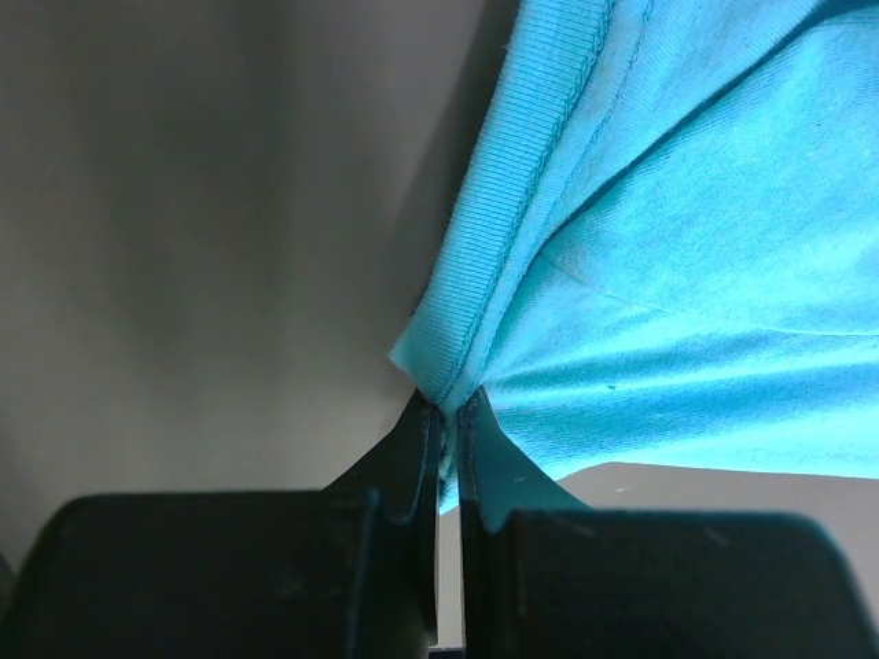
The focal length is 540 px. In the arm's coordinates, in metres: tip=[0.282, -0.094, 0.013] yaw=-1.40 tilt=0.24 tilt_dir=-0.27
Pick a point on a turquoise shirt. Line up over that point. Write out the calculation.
Turquoise shirt: pixel (659, 275)
Spot straight below the gripper: (449, 399)
Offset right in the picture ≈ 0.047 m
Offset up in the picture ≈ 0.042 m
Picture right, in the arm's axes = (cos(yaw), sin(yaw)) = (cos(-1.40), sin(-1.40)) = (0.170, -0.985)
Picture up, in the arm's axes = (-sin(yaw), cos(yaw)) = (0.985, 0.170)
Move = offset right * picture right + offset up * picture up = 0.047 * (0.170, -0.985) + 0.042 * (0.985, 0.170) = (0.049, -0.039) m
Goal = tip + move = (0.282, -0.094) + (0.049, -0.039) = (0.331, -0.133) m
Length of the move = sqrt(0.049^2 + (-0.039)^2) = 0.063 m
Lined up already (within 0.02 m)? 0.063 >= 0.02, so no
